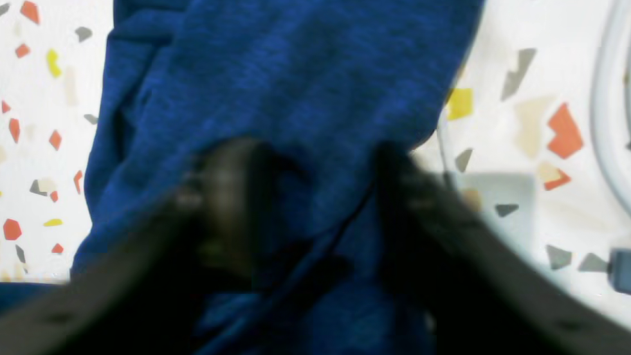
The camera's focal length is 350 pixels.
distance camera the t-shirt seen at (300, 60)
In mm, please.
~110 millimeters

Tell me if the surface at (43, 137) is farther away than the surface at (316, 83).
yep

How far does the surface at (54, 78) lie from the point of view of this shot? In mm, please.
~167 millimeters

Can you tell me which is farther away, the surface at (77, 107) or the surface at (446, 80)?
the surface at (77, 107)

